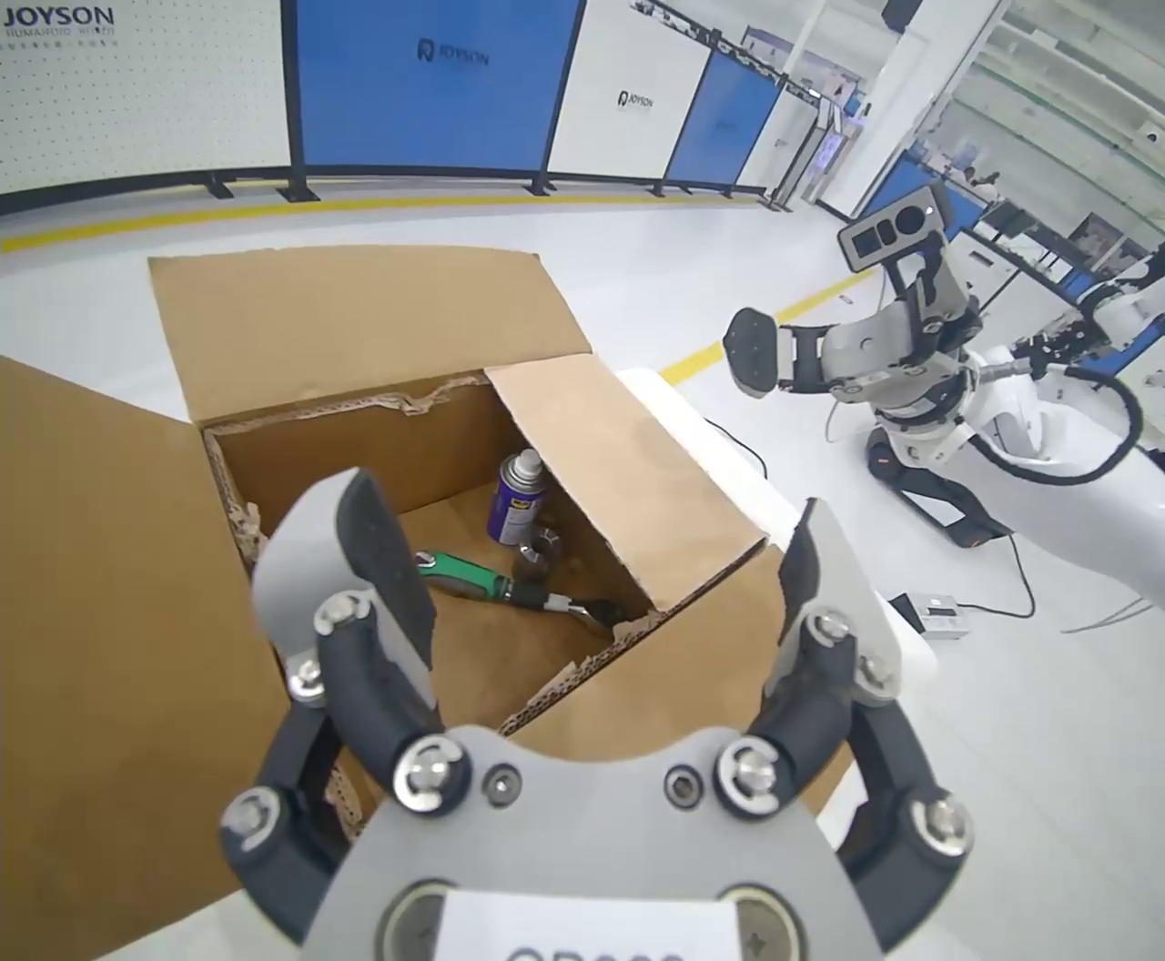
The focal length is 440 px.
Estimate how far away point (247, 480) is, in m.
0.29
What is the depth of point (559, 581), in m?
0.43
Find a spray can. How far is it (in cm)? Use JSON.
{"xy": [520, 491], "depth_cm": 36.5}
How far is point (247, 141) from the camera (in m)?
1.55
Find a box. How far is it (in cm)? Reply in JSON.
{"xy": [414, 365], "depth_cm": 32.0}
